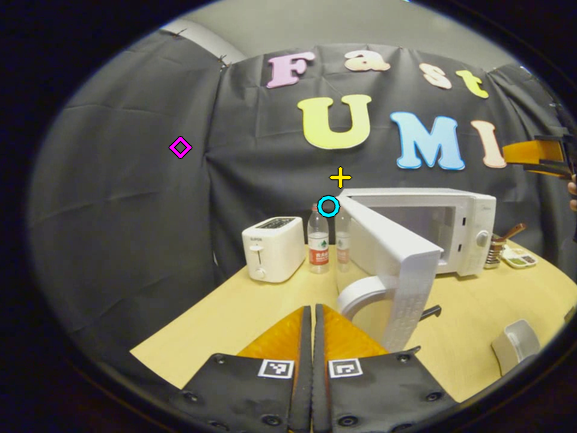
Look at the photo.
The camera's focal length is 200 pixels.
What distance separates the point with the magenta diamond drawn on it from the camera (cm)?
around 75.0 cm
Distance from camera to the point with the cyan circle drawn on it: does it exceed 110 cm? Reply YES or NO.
NO
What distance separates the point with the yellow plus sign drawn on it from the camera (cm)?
around 79.2 cm
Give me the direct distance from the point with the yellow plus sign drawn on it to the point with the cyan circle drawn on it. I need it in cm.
around 15.5 cm
